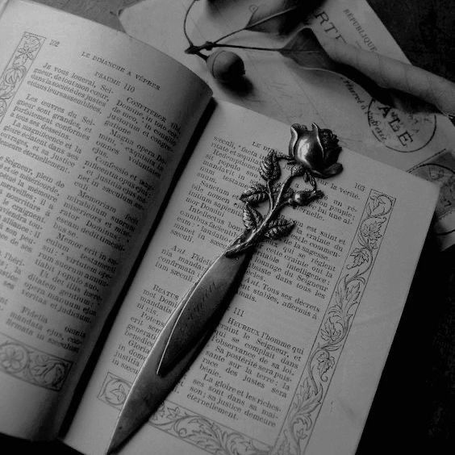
**What is the maximum extent of the metal rose bud at <315, 150>? [mm]**
About 25 mm

**open gripper how much for the polished metal blade at <179, 343>? [mm]**
About 14 mm

**How long is the metal letter opener? [mm]**
About 138 mm

**camera to the polished metal blade at <179, 343> distance pls
[mm]**
About 251 mm

